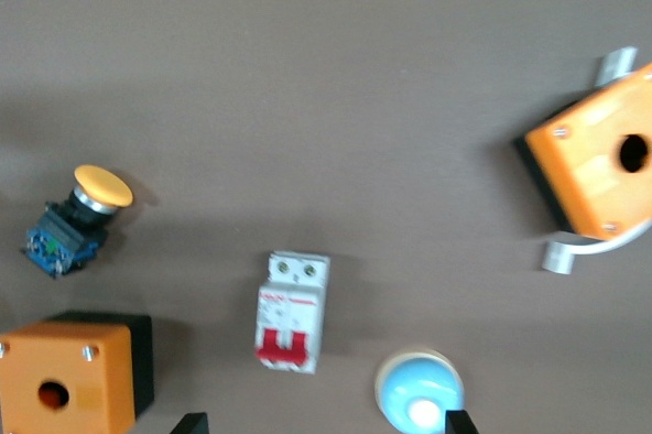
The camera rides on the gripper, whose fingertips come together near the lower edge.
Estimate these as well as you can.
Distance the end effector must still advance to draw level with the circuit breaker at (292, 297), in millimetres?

about 102 millimetres

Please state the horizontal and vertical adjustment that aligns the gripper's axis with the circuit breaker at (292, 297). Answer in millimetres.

27 millimetres left, 29 millimetres up

